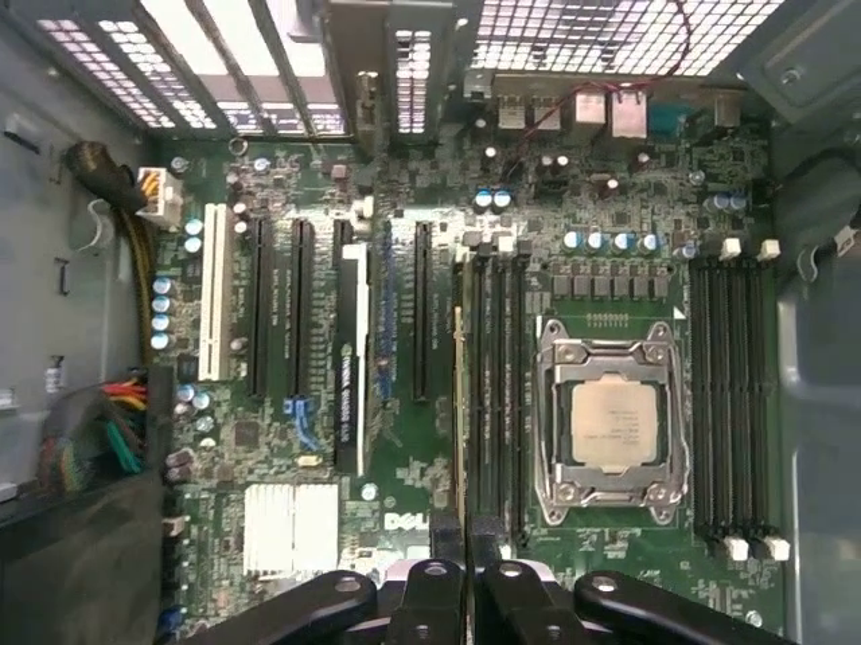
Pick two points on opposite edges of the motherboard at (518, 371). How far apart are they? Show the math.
True span ~ 30.4 cm
Edge pixels: (176, 372), (775, 371)
Apparent span = sqrt((775 - 176)**2 + (372 - 371)**2) = 599 px
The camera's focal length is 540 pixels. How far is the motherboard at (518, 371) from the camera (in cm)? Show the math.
Depth = focal length * true span / apparent span = 540 * 30.4 / 599 = 27.4 cm
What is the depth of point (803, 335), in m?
0.266
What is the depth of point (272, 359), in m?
0.267
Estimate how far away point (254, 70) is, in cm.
21.1
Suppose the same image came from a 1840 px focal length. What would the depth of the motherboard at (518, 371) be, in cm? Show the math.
Depth = focal length * true span / apparent span = 1840 * 30.4 / 599 = 93.4 cm
